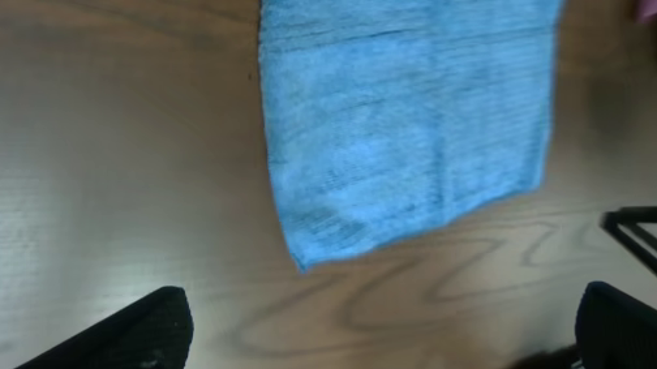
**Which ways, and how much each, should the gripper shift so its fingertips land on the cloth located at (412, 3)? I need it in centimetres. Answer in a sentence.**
In gripper coordinates, the offset from the fingertips to the cloth located at (412, 3) is 2.8 cm right, 3.3 cm up and 27.6 cm forward.

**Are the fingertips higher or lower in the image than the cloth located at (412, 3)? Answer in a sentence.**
The fingertips are lower in the image.

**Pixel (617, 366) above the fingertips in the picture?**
No.

